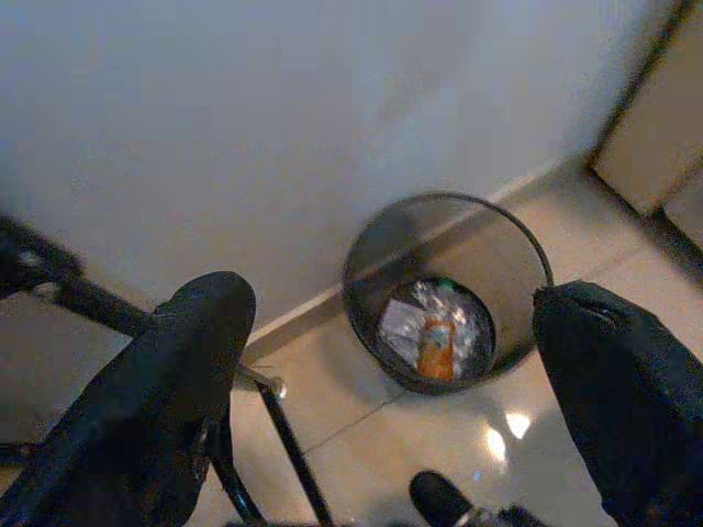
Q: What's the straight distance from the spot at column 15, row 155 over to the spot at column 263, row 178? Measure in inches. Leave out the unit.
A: 7.4
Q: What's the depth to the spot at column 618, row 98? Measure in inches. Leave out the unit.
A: 27.6
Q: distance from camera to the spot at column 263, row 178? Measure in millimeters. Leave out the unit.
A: 415
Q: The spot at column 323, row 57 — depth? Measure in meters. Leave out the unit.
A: 0.344
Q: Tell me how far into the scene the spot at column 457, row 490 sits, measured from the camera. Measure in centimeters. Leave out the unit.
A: 66.5
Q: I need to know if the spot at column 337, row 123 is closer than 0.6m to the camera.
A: yes
